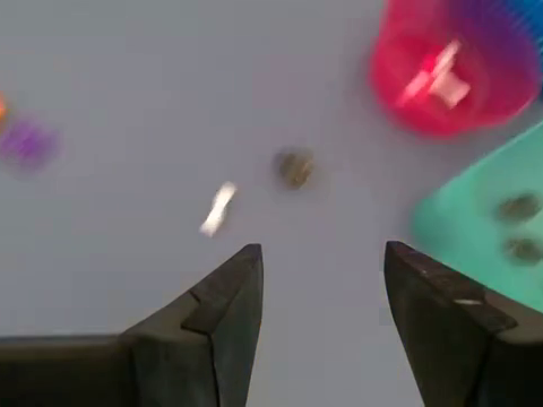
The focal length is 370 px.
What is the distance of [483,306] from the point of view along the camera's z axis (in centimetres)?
6.4

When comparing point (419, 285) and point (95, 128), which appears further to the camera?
point (95, 128)

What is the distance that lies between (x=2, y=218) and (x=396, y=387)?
245 mm

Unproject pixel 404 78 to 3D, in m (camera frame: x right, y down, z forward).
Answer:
(0.102, -0.095, 0.274)

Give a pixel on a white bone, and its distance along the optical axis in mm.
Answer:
[218, 209], 223 mm

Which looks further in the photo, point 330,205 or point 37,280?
point 330,205

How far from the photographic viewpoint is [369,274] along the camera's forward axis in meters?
0.23

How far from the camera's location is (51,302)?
198 millimetres

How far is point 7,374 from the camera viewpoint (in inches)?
1.42

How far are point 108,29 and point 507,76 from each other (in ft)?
0.95

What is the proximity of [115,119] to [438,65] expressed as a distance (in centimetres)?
24.1

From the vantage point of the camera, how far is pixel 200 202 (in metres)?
0.23

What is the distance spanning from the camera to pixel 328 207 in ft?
0.79

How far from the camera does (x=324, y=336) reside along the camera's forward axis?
0.22 m

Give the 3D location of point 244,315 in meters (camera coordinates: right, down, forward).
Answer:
(-0.006, 0.025, 0.081)

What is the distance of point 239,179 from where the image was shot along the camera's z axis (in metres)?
0.23

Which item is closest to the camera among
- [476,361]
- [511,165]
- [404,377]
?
[476,361]

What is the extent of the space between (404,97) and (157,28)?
0.568 ft
